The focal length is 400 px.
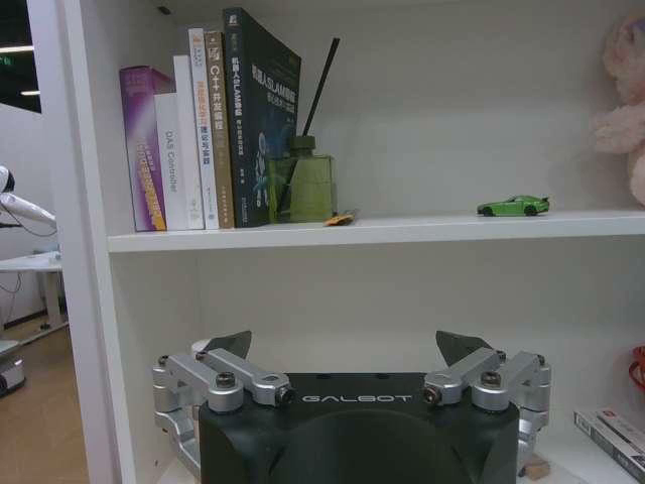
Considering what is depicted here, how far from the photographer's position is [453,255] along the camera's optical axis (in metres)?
0.650

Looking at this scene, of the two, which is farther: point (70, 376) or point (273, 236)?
point (70, 376)

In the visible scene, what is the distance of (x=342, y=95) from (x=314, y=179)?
0.624ft

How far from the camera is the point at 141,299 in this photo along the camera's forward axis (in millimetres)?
516

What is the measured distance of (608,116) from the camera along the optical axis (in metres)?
0.515

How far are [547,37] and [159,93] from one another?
56.8 cm

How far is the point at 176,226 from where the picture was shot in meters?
0.500

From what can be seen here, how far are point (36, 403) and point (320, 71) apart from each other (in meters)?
2.583

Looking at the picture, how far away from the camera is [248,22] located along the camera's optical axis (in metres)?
0.468

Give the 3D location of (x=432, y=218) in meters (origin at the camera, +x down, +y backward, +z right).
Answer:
(-0.039, -0.519, 0.143)

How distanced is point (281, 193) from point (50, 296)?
12.345ft

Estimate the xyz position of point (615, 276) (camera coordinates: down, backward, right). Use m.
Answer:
(0.046, -0.632, 0.470)

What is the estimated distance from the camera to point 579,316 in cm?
64.5

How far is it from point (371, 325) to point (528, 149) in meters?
0.380

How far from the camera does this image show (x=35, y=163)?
385.5cm

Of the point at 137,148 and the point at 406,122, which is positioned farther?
the point at 406,122

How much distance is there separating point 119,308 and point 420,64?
0.554 meters

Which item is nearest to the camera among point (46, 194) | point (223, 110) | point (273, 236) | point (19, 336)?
point (273, 236)

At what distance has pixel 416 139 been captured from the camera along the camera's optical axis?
0.633 metres

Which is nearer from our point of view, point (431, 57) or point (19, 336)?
point (431, 57)

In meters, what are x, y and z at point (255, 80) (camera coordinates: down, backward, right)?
(-0.210, -0.494, -0.086)

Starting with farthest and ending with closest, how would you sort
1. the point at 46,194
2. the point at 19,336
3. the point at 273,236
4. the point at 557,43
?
1. the point at 46,194
2. the point at 19,336
3. the point at 557,43
4. the point at 273,236

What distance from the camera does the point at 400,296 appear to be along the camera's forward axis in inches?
26.29
